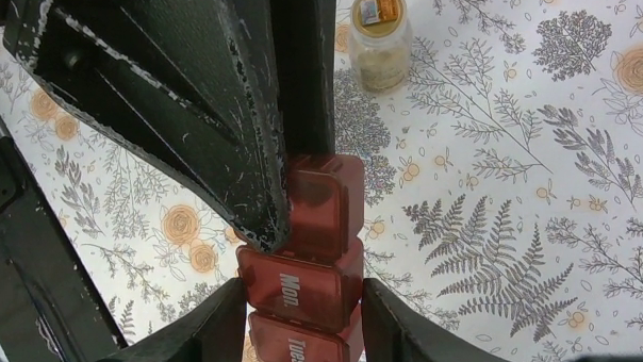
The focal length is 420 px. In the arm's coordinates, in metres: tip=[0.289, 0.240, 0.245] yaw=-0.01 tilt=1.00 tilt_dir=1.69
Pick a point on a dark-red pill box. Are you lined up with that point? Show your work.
Dark-red pill box: at (319, 284)
Where the gripper would land, going straight down: (301, 289)
Offset right in the image ≈ 0.010 m
Offset up in the image ≈ 0.002 m
Image right, in the arm's axes = (cos(yaw), sin(yaw)) = (cos(-0.01), sin(-0.01)) = (1.000, -0.010)
Image up, in the arm's axes = (-sin(yaw), cos(yaw)) = (0.010, 1.000)
Move = offset right × image right + offset up × image up = 0.010 × (1.000, -0.010) + 0.002 × (0.010, 1.000) = (0.010, 0.002) m
Target = tip + move = (0.289, 0.240) + (0.010, 0.002) = (0.299, 0.242) m
Length of the move = √(0.010² + 0.002²) = 0.010 m
Lined up (within 0.02 m)? 0.010 < 0.02, so yes
